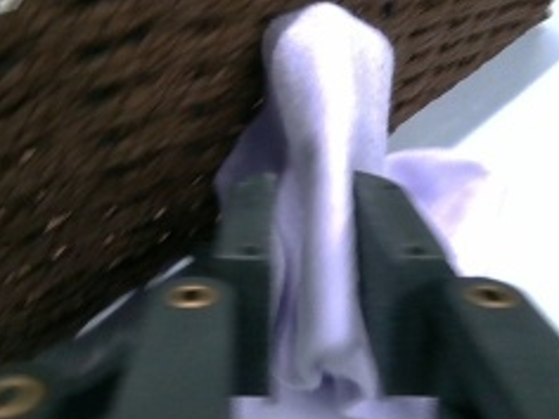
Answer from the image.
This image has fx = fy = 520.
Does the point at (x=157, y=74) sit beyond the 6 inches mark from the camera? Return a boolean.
false
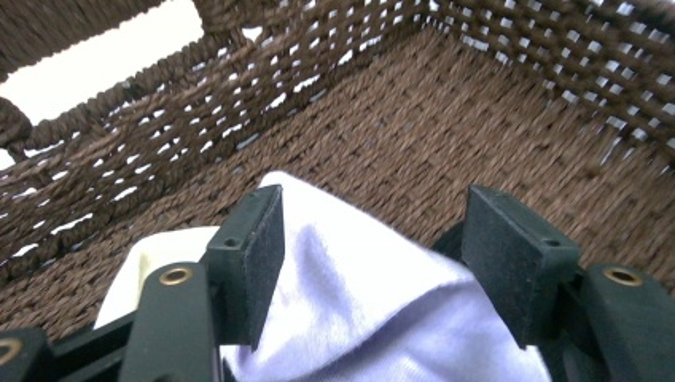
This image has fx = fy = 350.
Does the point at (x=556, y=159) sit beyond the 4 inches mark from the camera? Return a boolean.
true
